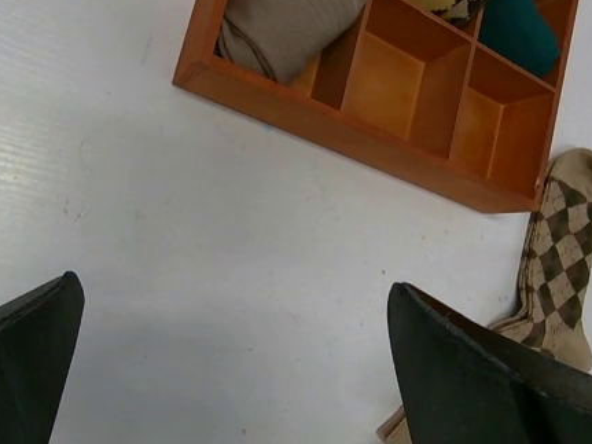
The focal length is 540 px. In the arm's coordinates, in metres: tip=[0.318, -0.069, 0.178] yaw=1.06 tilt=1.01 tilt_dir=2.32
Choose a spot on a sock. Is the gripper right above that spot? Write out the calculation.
Sock: at (282, 18)
Spot straight below the gripper: (114, 272)
Offset right in the image ≈ 0.075 m
Offset up in the image ≈ 0.138 m
Image right, in the arm's axes = (cos(yaw), sin(yaw)) = (cos(1.06), sin(1.06)) = (0.489, 0.872)
Image up, in the arm's axes = (-sin(yaw), cos(yaw)) = (-0.872, 0.489)
Move = offset right × image right + offset up × image up = 0.075 × (0.489, 0.872) + 0.138 × (-0.872, 0.489) = (-0.084, 0.133) m
Goal = tip + move = (0.318, -0.069) + (-0.084, 0.133) = (0.234, 0.064) m
Distance to move = √((-0.084)² + 0.133²) = 0.157 m
Lined up (within 0.02 m)? 0.157 ≥ 0.02, so no
